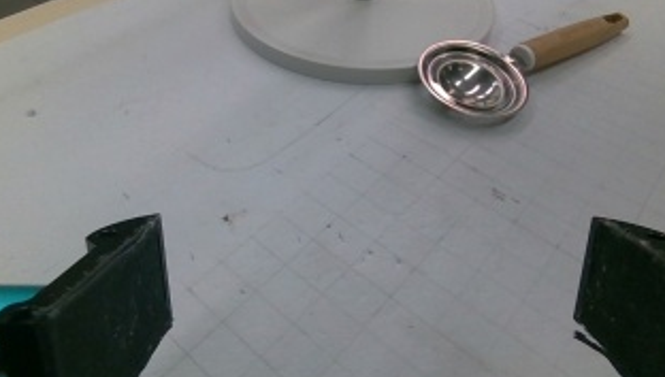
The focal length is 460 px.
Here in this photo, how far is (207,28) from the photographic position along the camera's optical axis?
35.6cm

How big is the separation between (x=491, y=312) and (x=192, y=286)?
0.136 meters

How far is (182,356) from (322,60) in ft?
0.681

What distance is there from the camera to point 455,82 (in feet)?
0.998

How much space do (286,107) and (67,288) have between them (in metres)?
0.242

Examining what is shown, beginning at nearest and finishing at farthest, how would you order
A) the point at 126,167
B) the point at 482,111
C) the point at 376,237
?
the point at 376,237, the point at 126,167, the point at 482,111

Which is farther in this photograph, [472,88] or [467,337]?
[472,88]

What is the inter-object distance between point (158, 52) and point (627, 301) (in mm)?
329

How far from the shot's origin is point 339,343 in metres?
0.193

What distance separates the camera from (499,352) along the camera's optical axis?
19.4 cm

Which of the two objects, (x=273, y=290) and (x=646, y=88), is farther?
(x=646, y=88)

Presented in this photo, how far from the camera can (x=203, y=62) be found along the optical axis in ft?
1.071

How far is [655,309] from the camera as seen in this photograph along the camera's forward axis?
76 mm

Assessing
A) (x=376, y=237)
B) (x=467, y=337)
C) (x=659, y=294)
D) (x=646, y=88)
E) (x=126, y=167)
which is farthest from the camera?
(x=646, y=88)

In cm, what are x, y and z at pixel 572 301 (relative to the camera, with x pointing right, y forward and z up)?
(11.0, 21.1, -5.2)

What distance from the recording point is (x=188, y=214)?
237 millimetres

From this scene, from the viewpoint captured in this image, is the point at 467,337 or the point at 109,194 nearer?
the point at 467,337

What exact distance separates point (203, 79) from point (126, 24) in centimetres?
9.8

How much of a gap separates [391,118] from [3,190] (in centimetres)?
22.3

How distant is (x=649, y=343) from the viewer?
77 mm

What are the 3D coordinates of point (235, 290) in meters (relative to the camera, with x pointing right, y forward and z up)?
(-0.044, 0.208, -0.047)

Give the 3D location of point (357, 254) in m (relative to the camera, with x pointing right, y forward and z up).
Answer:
(0.012, 0.225, -0.032)

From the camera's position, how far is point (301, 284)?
0.212 m
